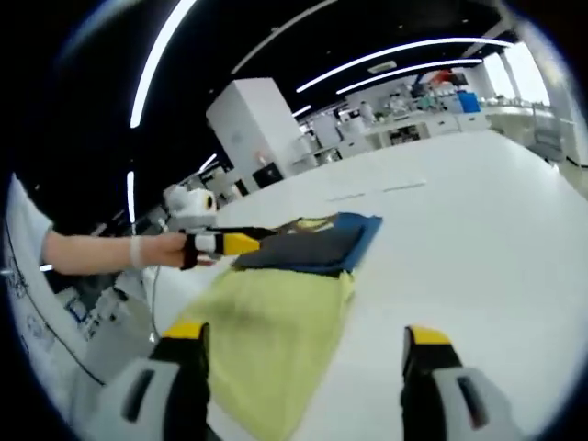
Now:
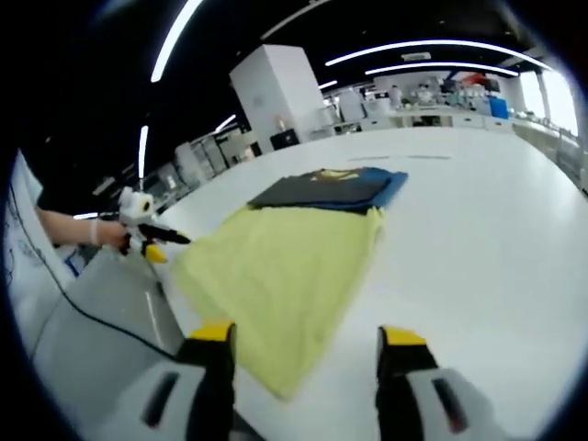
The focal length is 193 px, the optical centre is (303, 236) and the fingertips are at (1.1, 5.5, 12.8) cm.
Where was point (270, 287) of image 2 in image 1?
[254, 355]
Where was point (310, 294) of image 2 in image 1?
[289, 363]
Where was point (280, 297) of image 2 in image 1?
[263, 364]
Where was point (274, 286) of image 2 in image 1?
[258, 354]
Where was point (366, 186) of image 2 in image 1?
[339, 239]
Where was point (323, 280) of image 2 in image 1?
[300, 351]
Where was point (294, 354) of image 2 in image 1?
[277, 413]
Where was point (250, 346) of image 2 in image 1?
[240, 405]
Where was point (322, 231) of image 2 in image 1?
[299, 299]
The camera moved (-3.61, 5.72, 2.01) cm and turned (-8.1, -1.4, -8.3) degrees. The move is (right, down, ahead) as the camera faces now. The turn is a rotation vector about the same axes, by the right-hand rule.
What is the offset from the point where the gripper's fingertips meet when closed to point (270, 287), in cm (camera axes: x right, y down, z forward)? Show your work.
In image 1: (254, 355)
Lens distortion: too large to triangulate
Depth by eye: about 20.8 cm
Right of the camera: about -3.7 cm
Down from the camera: about 5.6 cm
From the fingertips = (right, down, depth) - fingertips = (-3.7, 5.6, 20.8) - (1.1, 5.5, 12.8) = (-4.8, 0.1, 8.0) cm
Would closing now pinch that exact spot? no
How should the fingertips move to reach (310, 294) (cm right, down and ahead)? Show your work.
In image 1: (289, 363)
Lens distortion: too large to triangulate
Depth by eye: about 18.0 cm
Right of the camera: about 0.6 cm
Down from the camera: about 5.6 cm
From the fingertips = (right, down, depth) - fingertips = (0.6, 5.6, 18.0) - (1.1, 5.5, 12.8) = (-0.5, 0.1, 5.2) cm
Would closing now pinch that exact spot? no
